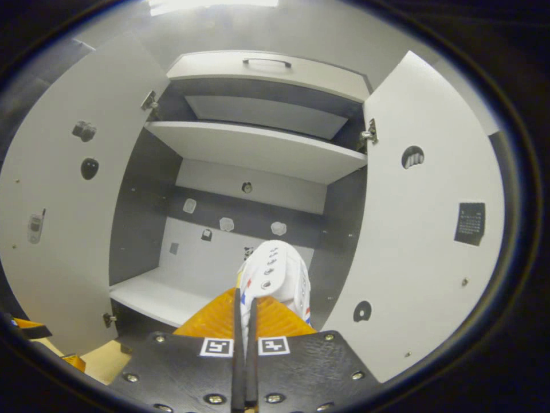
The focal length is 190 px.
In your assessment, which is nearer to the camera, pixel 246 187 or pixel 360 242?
pixel 360 242

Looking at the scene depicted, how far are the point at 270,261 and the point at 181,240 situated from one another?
0.494 meters

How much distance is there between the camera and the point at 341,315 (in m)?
0.242

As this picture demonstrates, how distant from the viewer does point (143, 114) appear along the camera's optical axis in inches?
10.25

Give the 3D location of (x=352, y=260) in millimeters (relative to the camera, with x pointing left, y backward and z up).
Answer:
(-144, -301, -107)

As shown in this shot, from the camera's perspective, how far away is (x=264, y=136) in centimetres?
33.8

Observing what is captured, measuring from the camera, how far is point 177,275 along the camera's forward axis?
520 mm

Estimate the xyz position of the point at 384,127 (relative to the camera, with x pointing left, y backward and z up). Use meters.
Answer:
(-0.198, -0.251, 0.153)

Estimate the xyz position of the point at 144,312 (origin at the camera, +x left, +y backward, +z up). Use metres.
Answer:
(0.257, -0.245, -0.253)

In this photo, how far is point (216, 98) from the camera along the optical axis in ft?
1.349

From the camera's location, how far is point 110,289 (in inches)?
9.67

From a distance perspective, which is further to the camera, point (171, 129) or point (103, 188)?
point (171, 129)

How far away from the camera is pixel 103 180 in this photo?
0.689 ft

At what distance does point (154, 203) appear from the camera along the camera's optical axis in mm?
443

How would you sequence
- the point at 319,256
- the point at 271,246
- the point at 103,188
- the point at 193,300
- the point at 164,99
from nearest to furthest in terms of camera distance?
the point at 271,246, the point at 103,188, the point at 164,99, the point at 193,300, the point at 319,256

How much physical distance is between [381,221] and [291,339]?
0.770ft

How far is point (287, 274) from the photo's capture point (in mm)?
141

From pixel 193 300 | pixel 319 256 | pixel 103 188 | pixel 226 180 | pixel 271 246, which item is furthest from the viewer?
pixel 226 180

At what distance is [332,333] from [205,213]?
21.66 inches

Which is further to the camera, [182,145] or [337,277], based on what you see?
[182,145]

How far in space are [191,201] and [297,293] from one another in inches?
20.54

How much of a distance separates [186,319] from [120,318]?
8.39 inches

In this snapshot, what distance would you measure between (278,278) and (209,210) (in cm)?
47.7
